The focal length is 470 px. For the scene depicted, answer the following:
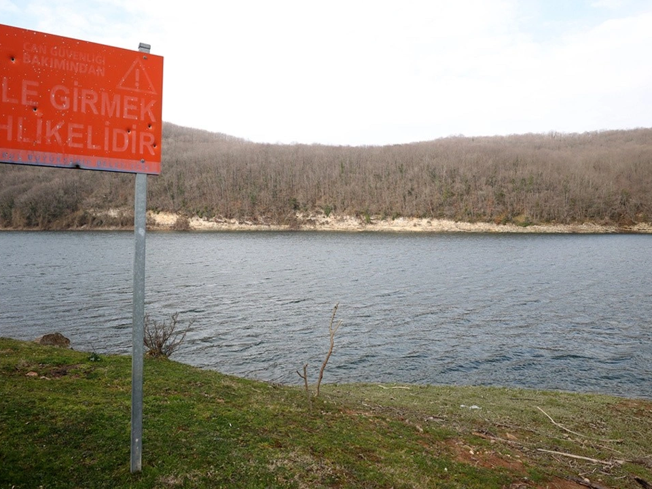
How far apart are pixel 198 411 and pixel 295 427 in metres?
1.56

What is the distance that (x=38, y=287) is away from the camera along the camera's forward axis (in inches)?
1363

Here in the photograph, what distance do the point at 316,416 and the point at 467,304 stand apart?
83.7 ft

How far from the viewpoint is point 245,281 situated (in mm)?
39980

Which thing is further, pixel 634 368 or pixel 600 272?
pixel 600 272

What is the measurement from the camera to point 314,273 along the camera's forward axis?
46.6m

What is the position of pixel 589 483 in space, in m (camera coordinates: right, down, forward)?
(3.87, 3.51, 7.06)

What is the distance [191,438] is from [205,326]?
18.1 meters

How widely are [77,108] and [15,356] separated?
306 inches

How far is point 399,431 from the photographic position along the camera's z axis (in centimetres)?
817

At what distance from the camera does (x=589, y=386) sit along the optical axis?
16861 mm

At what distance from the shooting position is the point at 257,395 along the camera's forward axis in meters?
9.26

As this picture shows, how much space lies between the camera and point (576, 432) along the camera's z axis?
10.3 metres

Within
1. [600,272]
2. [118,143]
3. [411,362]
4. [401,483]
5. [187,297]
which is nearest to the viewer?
[118,143]

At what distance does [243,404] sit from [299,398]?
1617 mm

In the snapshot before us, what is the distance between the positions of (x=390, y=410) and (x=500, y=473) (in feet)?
11.7

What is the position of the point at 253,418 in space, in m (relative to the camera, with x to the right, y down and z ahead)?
(-1.17, 2.81, 7.49)

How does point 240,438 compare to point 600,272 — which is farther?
point 600,272

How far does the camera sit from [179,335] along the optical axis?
855 inches

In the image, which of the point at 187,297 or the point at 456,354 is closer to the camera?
the point at 456,354

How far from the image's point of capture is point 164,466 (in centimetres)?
528

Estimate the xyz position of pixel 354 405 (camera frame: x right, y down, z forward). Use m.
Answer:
(0.60, 3.47, 10.13)

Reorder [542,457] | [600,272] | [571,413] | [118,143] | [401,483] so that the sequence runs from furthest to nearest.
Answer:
[600,272]
[571,413]
[542,457]
[401,483]
[118,143]
